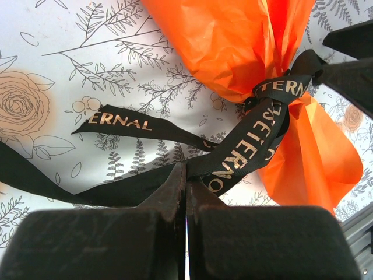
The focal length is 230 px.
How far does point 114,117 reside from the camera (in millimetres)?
169

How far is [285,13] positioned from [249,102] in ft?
0.232

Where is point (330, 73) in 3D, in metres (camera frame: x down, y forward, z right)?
(-0.057, 0.193, 0.124)

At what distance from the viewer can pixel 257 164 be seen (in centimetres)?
14.0

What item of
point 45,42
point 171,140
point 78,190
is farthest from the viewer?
point 171,140

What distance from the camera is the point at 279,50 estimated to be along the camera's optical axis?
179 millimetres

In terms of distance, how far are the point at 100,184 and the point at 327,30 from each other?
285 mm

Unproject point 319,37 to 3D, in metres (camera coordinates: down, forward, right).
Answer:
(-0.114, 0.249, 0.150)

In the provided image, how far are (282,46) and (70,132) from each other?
173 millimetres

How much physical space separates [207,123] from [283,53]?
0.083 meters

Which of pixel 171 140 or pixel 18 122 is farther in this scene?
pixel 171 140

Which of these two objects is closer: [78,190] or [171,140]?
[78,190]

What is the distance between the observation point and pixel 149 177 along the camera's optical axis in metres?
0.185

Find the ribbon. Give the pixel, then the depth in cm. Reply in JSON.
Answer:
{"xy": [257, 146], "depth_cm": 14.0}

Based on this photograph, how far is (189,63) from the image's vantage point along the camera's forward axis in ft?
0.551

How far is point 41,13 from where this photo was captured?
0.144 m

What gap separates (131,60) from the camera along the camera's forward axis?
0.171 metres

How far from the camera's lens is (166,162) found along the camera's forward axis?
7.71 inches
